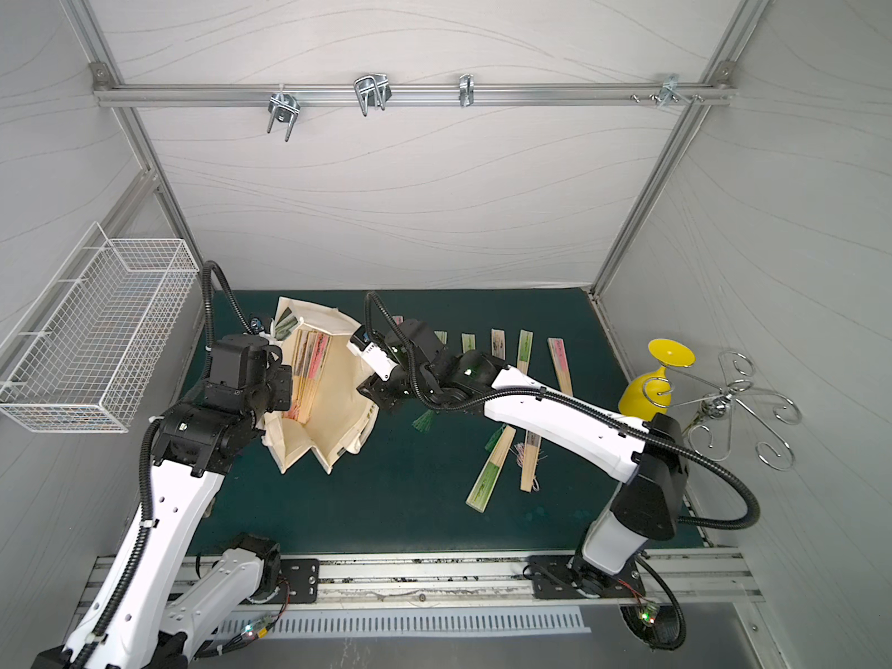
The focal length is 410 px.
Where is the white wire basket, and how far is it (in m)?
(136, 293), 0.792 m
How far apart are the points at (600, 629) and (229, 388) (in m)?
0.753
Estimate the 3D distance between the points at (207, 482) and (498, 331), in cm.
87.0
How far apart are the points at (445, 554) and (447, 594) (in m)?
0.066
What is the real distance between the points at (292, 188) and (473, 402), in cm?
74.3
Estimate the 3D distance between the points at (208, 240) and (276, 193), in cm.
26.0
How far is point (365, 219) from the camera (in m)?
1.066
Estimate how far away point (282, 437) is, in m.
0.707
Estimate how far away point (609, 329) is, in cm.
121.7
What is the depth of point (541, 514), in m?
0.841
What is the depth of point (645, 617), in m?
0.742
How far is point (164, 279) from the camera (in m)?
0.706
